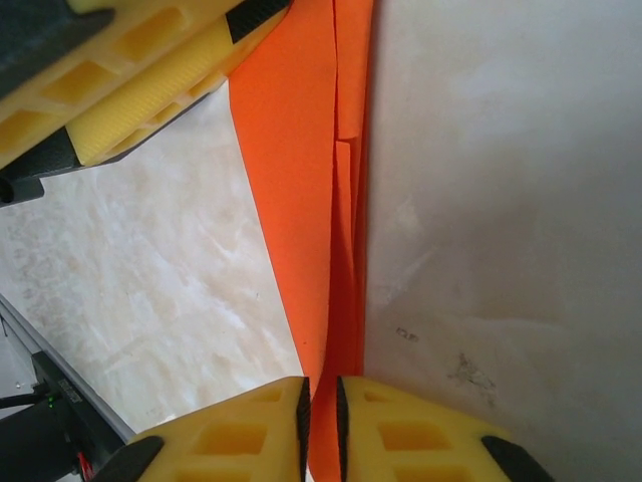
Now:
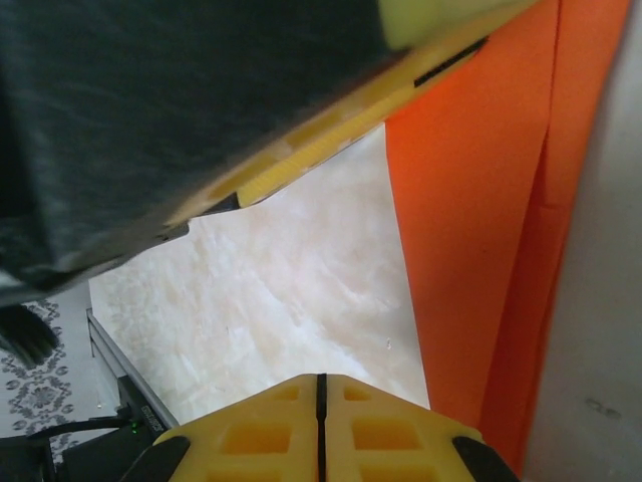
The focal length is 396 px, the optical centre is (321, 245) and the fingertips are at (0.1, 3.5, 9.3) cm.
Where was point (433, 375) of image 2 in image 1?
[293, 320]
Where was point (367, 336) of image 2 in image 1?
[242, 291]
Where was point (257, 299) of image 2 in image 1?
[149, 263]
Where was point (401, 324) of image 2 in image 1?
[265, 276]
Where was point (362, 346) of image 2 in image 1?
[239, 300]
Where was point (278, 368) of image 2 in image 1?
[174, 327]
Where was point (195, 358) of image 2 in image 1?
[102, 327]
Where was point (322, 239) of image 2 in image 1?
[197, 201]
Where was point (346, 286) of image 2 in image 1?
[220, 245]
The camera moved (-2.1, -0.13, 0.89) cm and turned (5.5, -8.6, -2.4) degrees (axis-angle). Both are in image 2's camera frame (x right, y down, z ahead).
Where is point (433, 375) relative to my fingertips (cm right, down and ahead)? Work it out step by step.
Same point in image 1: (293, 320)
Lens distortion: small
With the camera's turn undone = (293, 320) rotated by (-5.5, 8.6, 2.4) degrees = (349, 360)
Disparity in x = 349 − 433 = -84 px
Pixels from centre = 349 − 321 = 28 px
Depth = (focal length × move right − pixels from centre × move ahead) ÷ disparity = (396 × (-2.1) − 28 × 0.89) ÷ (-84) = (-831.6 − 24.92) ÷ (-84) = -856.52 ÷ (-84) = 10.2 cm
Right of the camera = (x − centre x) × depth ÷ focal length = (433 − 321) × 10.2 ÷ 396 = 2.9 cm
Down from the camera = (y − centre y) × depth ÷ focal length = (375 − 245) × 10.2 ÷ 396 = 3.3 cm
Offset = (right, down, depth) − fingertips = (2.9, 3.3, 10.2) − (0.1, 3.5, 9.3) = (2.8, -0.2, 0.9) cm
Between the fingers? maybe
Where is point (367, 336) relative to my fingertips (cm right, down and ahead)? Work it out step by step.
Same point in image 1: (242, 291)
Lens distortion: small
With the camera's turn undone = (242, 291) rotated by (-5.5, 8.6, 2.4) degrees = (299, 327)
Disparity in x = 299 − 367 = -68 px
Pixels from centre = 299 − 321 = -22 px
Depth = (focal length × move right − pixels from centre × move ahead) ÷ disparity = (396 × (-2.1) − (-22) × 0.89) ÷ (-68) = (-831.6 − (-19.58)) ÷ (-68) = -812.02 ÷ (-68) = 11.9 cm
Right of the camera = (x − centre x) × depth ÷ focal length = (367 − 321) × 11.9 ÷ 396 = 1.4 cm
Down from the camera = (y − centre y) × depth ÷ focal length = (336 − 245) × 11.9 ÷ 396 = 2.7 cm
Offset = (right, down, depth) − fingertips = (1.4, 2.7, 11.9) − (0.1, 3.5, 9.3) = (1.3, -0.8, 2.6) cm
Between the fingers? no
